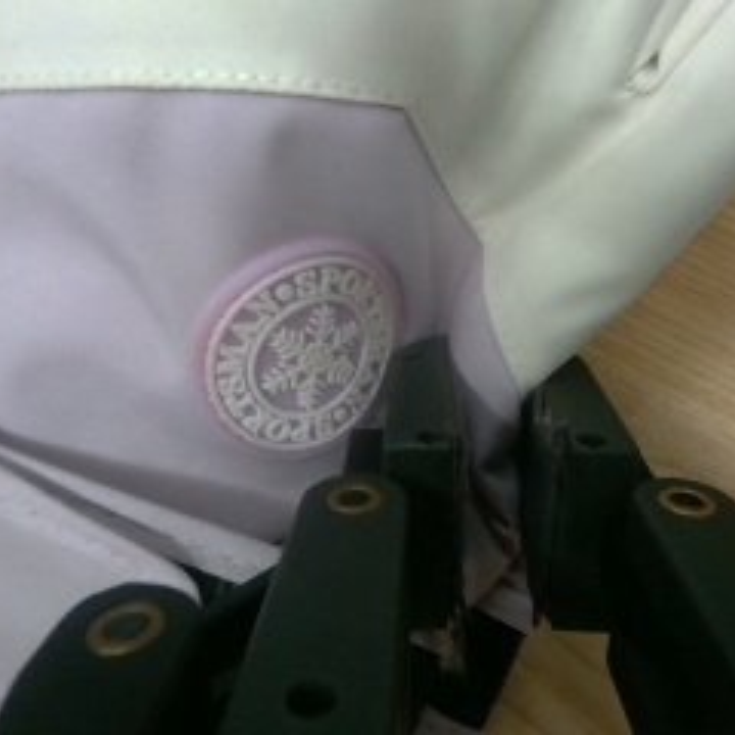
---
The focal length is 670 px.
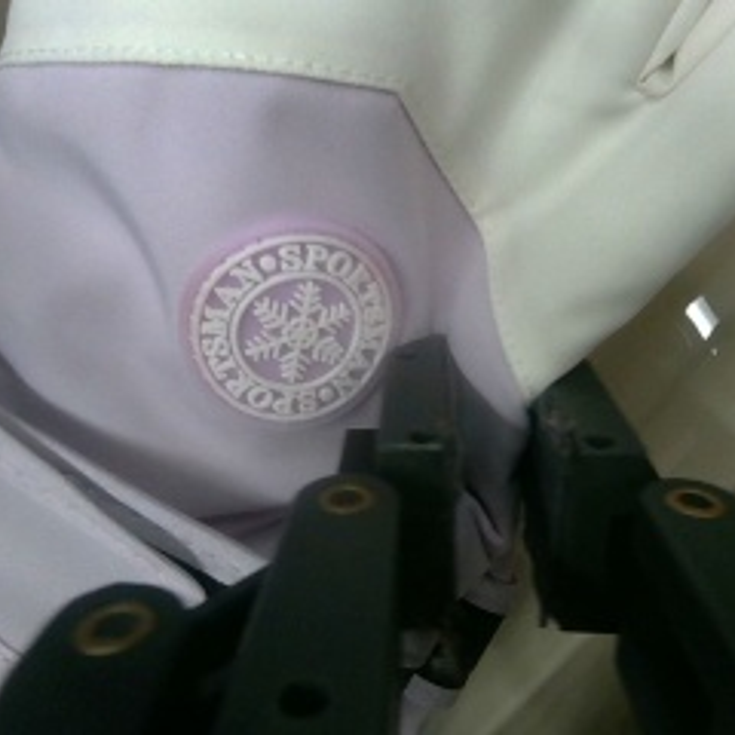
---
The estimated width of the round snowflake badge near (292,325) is 24 millimeters.
